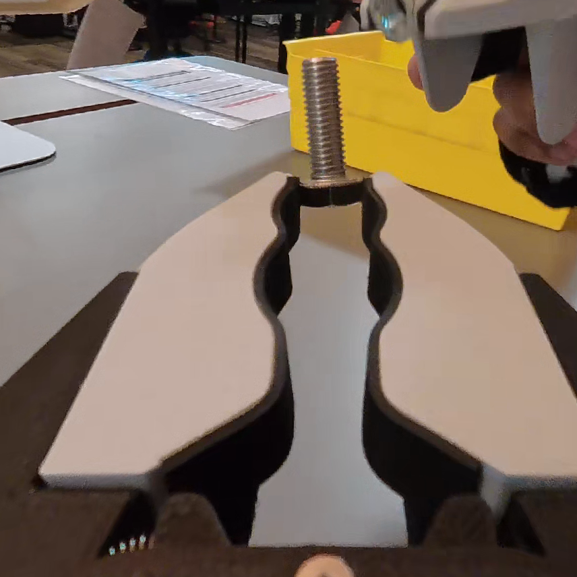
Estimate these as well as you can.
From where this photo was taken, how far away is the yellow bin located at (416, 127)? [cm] 43.9 centimeters, roughly.
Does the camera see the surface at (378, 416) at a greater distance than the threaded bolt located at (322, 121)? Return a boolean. false
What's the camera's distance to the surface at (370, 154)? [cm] I'd estimate 48.3 centimeters.
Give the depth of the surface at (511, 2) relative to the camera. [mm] Approximately 123 millimeters.
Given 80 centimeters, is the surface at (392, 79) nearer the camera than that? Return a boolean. true
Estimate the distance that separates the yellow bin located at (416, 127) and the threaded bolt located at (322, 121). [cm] approx 34.1 centimeters
